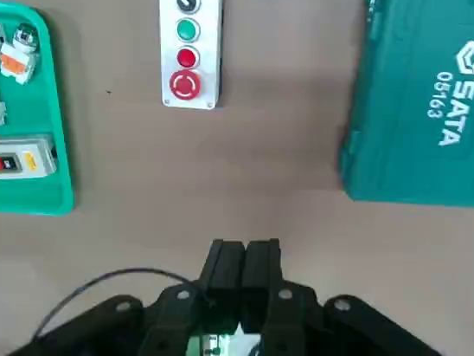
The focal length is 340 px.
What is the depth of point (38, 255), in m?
0.634
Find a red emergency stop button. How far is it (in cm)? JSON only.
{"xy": [184, 82], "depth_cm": 42.3}
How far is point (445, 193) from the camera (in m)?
0.499
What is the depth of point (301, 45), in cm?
48.6
